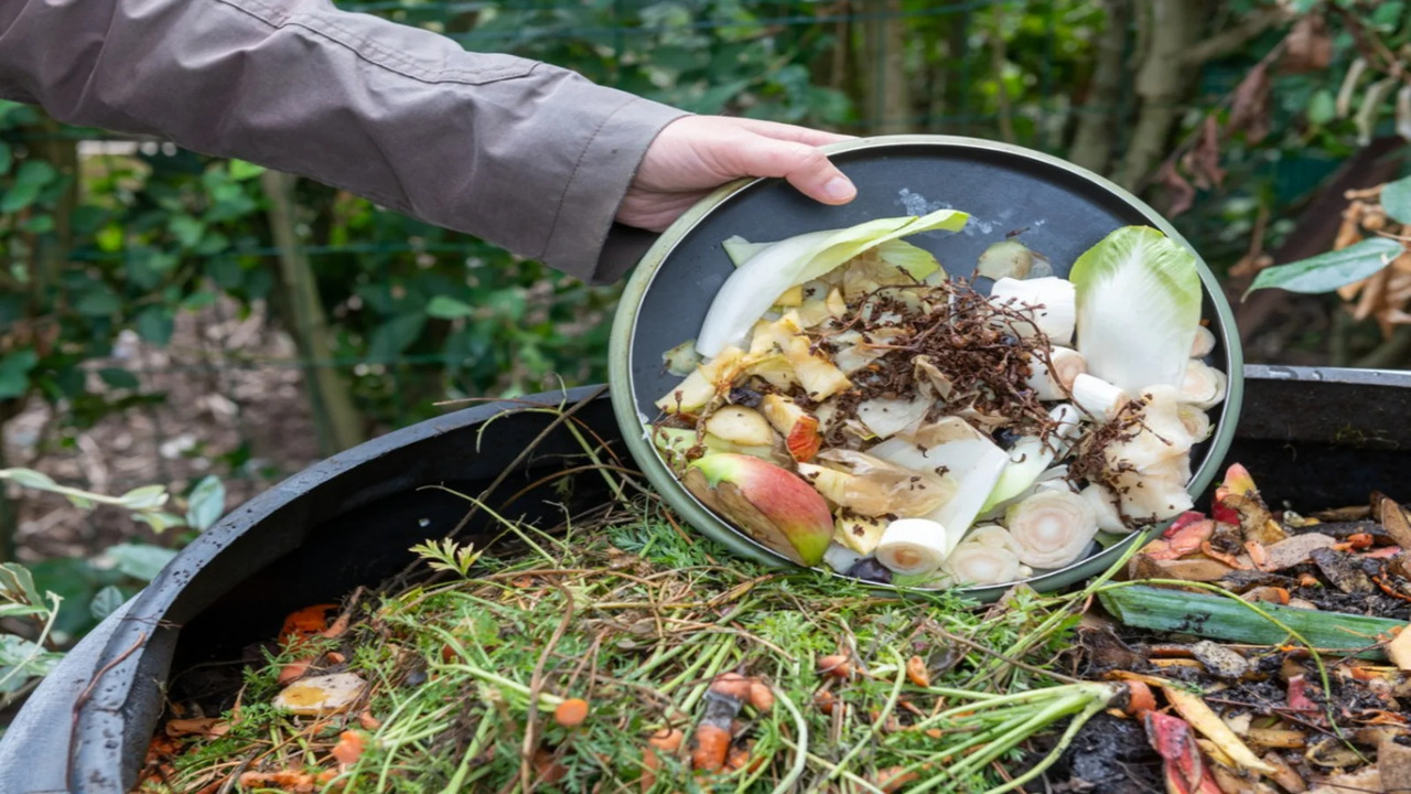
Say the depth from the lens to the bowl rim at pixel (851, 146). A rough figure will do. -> about 0.76 meters
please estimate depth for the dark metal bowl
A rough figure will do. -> about 0.77 meters
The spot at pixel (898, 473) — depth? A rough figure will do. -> about 0.72 meters
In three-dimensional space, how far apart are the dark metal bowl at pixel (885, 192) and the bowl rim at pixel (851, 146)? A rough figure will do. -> about 0.03 meters
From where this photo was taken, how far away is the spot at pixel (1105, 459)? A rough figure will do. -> about 0.72 meters
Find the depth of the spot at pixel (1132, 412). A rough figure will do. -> about 0.72 meters
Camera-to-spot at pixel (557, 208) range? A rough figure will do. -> about 0.77 meters
